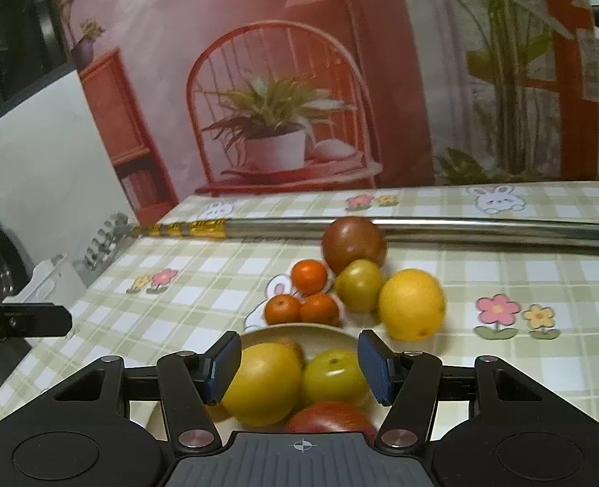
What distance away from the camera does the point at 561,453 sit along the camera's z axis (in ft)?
0.132

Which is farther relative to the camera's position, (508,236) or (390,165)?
(390,165)

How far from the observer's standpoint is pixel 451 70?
53.6 centimetres

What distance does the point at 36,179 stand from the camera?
3.691 ft

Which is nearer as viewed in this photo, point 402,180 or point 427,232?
point 427,232

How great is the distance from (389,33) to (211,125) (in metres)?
0.437

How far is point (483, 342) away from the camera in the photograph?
240 mm

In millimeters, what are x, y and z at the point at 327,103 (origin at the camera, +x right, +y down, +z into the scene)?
(55, -279, 651)

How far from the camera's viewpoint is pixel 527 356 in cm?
21.3

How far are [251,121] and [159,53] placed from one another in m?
0.283

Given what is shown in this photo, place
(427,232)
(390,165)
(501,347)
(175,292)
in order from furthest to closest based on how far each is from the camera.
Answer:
(390,165) > (175,292) > (427,232) > (501,347)

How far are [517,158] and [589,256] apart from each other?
382 millimetres

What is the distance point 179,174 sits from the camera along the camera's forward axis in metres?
0.844

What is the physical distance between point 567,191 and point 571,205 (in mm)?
48

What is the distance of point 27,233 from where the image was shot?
3.891 ft

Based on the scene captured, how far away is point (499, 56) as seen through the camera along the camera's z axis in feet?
1.590

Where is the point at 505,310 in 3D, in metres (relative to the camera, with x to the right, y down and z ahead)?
(0.178, 0.056, 0.258)

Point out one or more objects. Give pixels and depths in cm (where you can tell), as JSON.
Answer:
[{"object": "dark red fruit", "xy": [353, 244], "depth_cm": 32.1}, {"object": "yellow orange", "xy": [412, 304], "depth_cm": 24.2}, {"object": "red apple", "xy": [331, 416]}, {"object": "green plum", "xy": [334, 376], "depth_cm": 20.8}, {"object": "yellow citrus", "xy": [264, 384], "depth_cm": 20.9}, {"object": "beige plate", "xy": [315, 334], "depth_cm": 26.8}]
